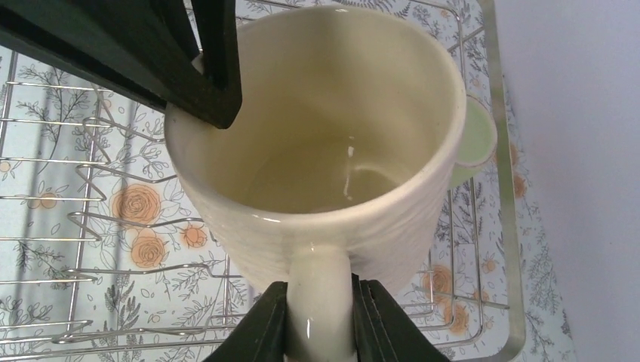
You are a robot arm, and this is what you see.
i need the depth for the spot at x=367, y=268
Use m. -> 0.101 metres.
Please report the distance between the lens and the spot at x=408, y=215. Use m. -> 0.088 metres.
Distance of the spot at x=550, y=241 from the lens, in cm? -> 38.7 centimetres.
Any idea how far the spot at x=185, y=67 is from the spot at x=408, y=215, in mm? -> 72 millimetres.
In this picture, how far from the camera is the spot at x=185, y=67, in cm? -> 8.6 centimetres.
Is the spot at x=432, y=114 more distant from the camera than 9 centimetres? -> Yep.
